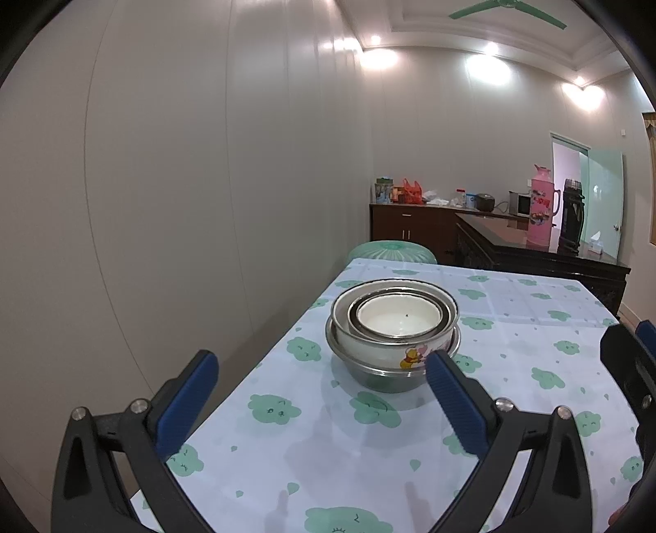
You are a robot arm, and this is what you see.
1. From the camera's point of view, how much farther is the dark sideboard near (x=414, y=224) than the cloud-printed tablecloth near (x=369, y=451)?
Around 2380 mm deeper.
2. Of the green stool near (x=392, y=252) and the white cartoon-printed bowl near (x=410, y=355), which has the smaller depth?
The white cartoon-printed bowl, it seems.
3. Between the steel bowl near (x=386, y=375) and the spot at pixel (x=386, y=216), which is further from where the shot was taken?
The spot at pixel (x=386, y=216) is more distant.
